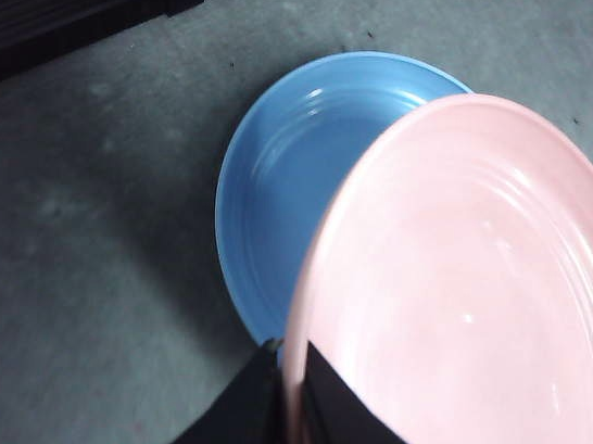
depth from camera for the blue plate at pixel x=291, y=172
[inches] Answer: 11.1in
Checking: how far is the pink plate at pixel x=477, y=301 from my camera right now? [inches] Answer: 7.9in
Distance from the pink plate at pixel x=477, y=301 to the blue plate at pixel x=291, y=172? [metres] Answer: 0.127m
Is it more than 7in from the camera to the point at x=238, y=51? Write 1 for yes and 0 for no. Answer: 1
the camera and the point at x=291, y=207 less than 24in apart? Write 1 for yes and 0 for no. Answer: 1
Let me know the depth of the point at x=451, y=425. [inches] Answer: 7.2in
